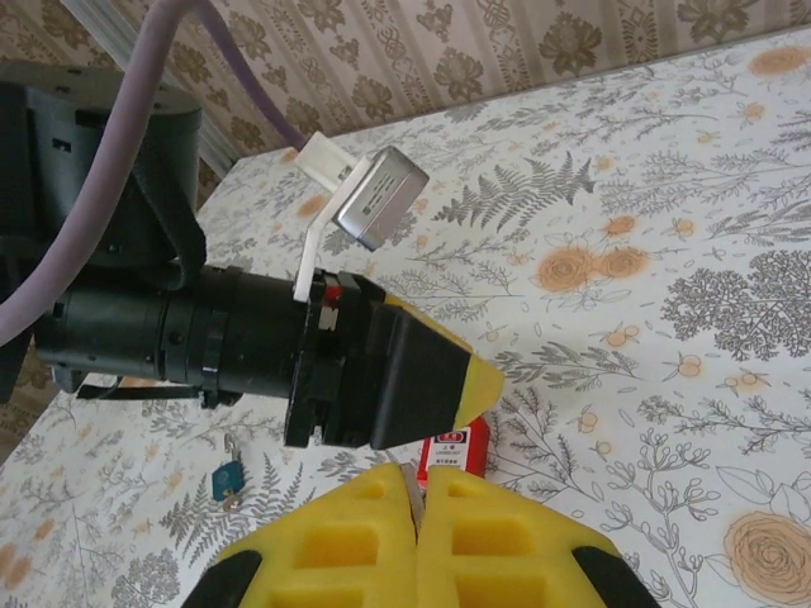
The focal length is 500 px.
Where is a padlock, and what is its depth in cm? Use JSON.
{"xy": [459, 445], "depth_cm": 31.4}
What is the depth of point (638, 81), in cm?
48.9
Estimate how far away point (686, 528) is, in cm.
24.8
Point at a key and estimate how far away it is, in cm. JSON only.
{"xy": [228, 480], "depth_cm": 39.7}
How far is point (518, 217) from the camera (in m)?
0.45
